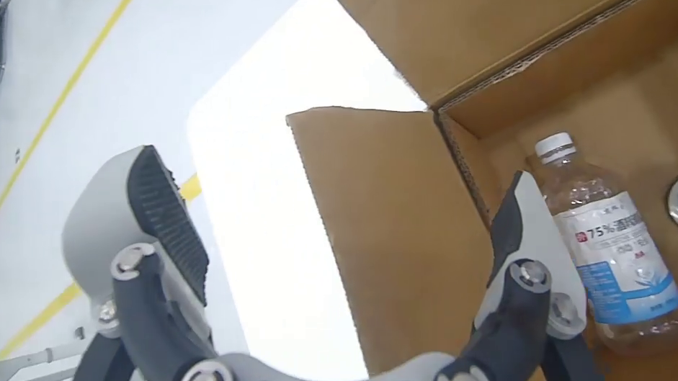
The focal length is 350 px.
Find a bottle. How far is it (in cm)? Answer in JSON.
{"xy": [635, 298], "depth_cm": 24.3}
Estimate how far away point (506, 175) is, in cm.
33.4
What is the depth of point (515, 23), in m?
0.21
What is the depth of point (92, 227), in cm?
8.0
